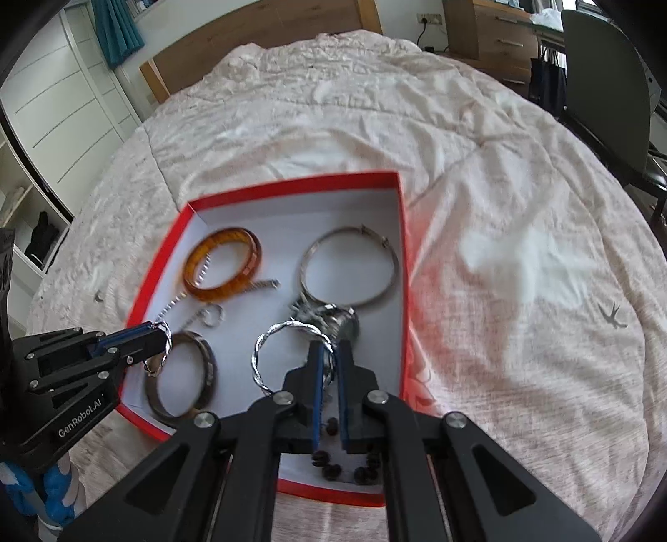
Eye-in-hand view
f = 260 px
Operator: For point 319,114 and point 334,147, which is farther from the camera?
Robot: point 319,114
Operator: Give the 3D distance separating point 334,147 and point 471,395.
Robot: about 26.7 centimeters
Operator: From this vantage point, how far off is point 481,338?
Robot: about 12.3 centimeters
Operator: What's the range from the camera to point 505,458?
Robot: about 4.4 centimeters
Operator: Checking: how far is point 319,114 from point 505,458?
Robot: about 44.6 centimeters
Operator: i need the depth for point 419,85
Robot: about 33.1 centimeters
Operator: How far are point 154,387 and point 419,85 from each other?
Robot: about 55.3 centimeters
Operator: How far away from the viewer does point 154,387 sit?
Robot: about 16.2 centimeters
